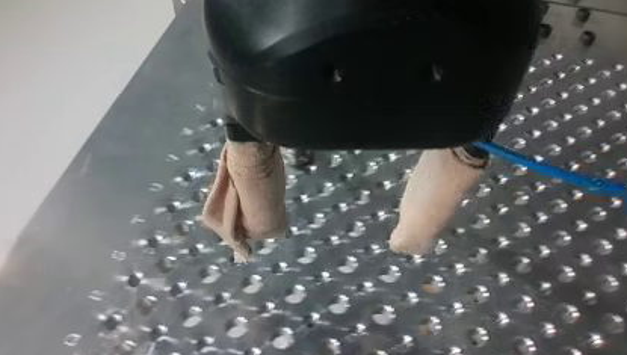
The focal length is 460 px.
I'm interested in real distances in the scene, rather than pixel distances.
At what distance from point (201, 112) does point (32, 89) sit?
0.104 m

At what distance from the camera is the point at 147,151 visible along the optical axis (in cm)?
25.1

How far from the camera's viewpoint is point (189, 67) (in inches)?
11.59

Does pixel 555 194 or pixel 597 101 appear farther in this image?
pixel 597 101

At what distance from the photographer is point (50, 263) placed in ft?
0.683

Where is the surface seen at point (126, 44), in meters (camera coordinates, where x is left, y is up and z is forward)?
(0.125, 0.089, 0.314)

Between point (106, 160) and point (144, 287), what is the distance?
8.0 cm

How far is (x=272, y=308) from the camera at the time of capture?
0.199 m

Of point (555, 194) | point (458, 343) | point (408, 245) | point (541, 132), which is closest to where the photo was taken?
point (408, 245)

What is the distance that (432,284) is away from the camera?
0.685 ft

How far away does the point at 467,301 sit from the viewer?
8.02 inches

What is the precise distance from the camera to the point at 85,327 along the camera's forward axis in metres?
0.191

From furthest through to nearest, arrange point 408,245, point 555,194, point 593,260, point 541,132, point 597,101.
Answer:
point 597,101
point 541,132
point 555,194
point 593,260
point 408,245

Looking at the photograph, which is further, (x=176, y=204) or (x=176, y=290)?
(x=176, y=204)

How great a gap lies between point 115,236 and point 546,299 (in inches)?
7.91

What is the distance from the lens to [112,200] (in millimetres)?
231

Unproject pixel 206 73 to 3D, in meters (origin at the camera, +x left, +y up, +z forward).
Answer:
(0.067, 0.065, 0.292)

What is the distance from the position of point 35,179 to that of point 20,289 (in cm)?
6.3

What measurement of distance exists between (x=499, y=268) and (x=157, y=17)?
11.20 inches

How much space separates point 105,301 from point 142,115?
0.370 feet

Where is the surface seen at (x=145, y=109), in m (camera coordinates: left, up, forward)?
(0.097, 0.039, 0.270)

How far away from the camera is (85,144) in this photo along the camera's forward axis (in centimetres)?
25.2

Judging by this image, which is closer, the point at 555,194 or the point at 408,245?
the point at 408,245
